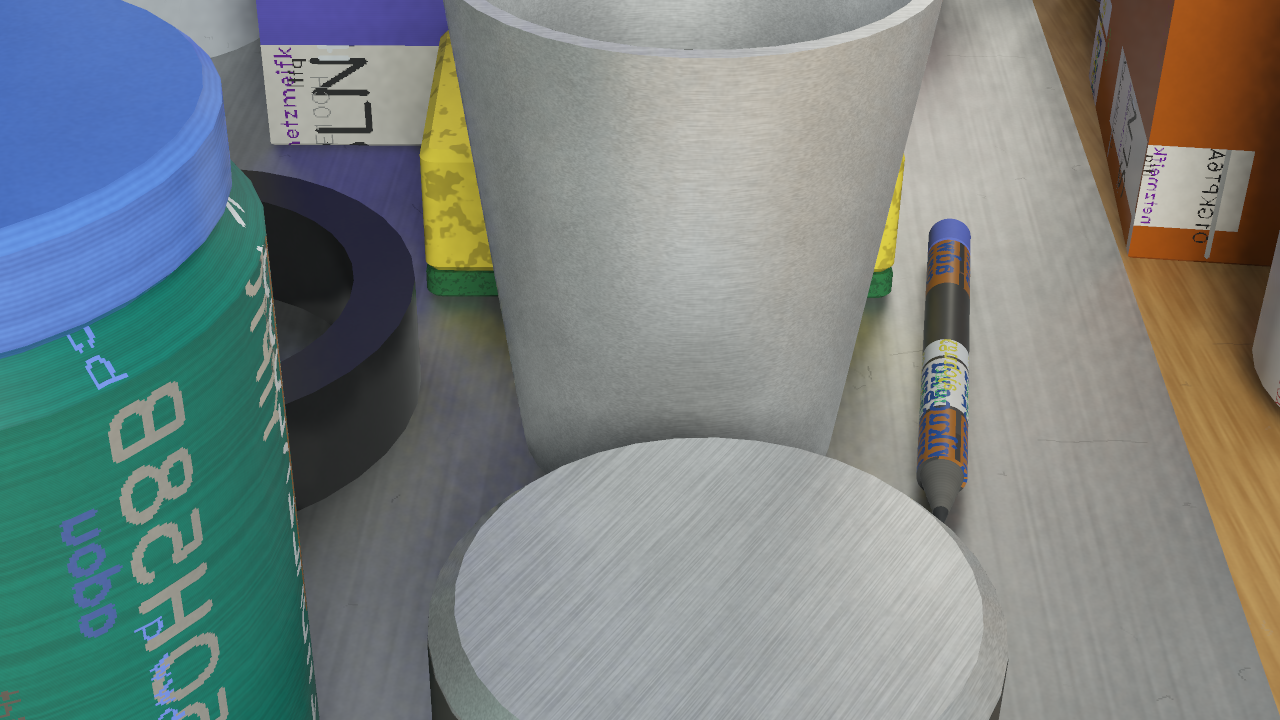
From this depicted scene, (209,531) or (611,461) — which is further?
(611,461)

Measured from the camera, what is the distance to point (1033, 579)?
1.089 feet

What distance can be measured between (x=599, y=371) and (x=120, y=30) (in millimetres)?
117

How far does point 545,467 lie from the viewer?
13.94 inches

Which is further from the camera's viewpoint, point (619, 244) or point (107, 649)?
point (619, 244)

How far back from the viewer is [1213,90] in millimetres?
404

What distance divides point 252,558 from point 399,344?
0.409ft

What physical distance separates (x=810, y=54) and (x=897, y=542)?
7.5 centimetres

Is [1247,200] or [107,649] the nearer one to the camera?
[107,649]

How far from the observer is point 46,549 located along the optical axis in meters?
0.205

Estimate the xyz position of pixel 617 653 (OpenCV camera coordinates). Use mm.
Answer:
(-3, 41, 263)

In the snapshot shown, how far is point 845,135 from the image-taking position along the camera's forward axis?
298 millimetres

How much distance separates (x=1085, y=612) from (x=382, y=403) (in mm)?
134

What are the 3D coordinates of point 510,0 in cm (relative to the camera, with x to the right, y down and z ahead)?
(-2.4, -6.5, 34.1)

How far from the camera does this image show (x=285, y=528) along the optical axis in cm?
24.5

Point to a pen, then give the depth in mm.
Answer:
(945, 367), 371 mm

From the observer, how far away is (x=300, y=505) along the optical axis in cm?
34.5

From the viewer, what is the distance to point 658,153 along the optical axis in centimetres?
29.1
